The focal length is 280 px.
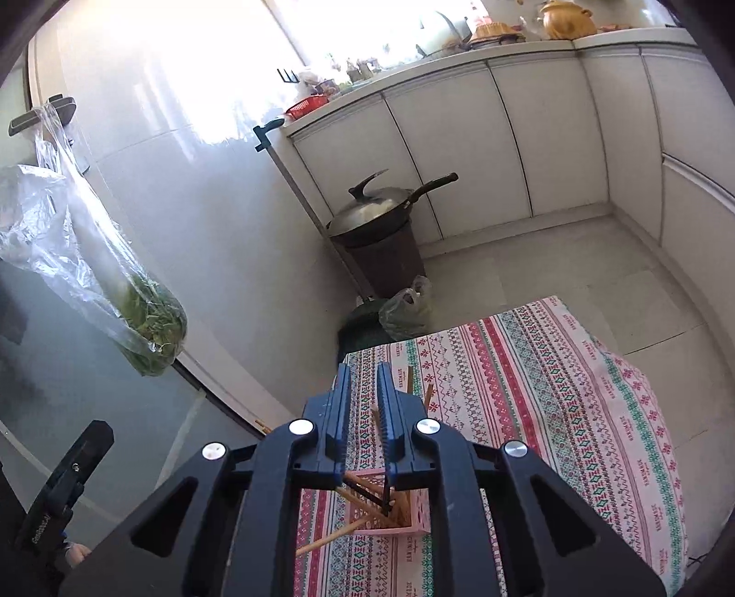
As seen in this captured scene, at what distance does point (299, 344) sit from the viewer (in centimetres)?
80.6

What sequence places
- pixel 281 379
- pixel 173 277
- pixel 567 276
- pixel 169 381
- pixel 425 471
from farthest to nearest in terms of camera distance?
pixel 567 276 → pixel 281 379 → pixel 173 277 → pixel 169 381 → pixel 425 471

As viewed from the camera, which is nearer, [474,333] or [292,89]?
[474,333]

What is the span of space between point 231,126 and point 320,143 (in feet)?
1.251

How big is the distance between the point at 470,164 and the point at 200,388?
3.497ft

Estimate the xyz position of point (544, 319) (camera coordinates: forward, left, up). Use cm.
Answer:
(42.0, -31.5, -2.8)

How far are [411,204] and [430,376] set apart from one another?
0.591m

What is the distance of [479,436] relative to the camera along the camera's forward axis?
33.2 cm

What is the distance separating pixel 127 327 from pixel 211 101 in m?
0.793

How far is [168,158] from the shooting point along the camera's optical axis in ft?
1.526

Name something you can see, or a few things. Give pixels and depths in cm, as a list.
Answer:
- dark bin [386,264]: 95.8 cm
- small green bag [407,312]: 82.8 cm
- lidded wok [372,215]: 82.4 cm
- striped patterned tablecloth [542,381]: 34.0 cm

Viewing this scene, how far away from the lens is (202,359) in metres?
0.389

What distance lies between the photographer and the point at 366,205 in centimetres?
86.5

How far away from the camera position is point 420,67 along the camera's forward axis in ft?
2.314

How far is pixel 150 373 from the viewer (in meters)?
0.232

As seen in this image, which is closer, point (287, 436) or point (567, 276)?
point (287, 436)

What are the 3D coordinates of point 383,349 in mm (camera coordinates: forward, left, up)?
(554, -40, -91)

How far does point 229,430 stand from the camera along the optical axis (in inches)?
16.03
